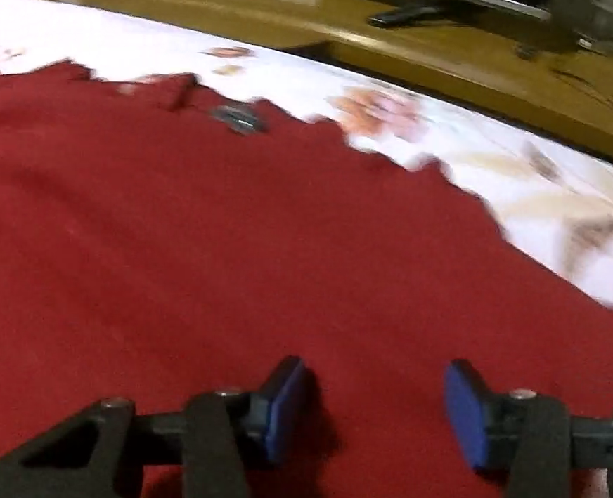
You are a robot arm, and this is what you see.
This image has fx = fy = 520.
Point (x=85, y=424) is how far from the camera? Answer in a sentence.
Point (x=85, y=424) lies at roughly 3.5 inches from the camera.
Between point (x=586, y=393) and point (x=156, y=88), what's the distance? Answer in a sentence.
The Euclidean distance from point (x=586, y=393) to point (x=156, y=88) measures 11.8 inches.
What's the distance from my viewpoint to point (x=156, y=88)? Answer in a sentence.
As far as I can tell, point (x=156, y=88) is 12.7 inches from the camera.
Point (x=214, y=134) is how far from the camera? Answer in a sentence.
The range from the camera to point (x=214, y=134) is 10.7 inches.
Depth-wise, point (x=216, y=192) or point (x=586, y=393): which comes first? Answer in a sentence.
Checking point (x=216, y=192) against point (x=586, y=393), the one with less depth is point (x=586, y=393).
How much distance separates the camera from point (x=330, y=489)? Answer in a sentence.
The depth of point (x=330, y=489) is 4.9 inches.
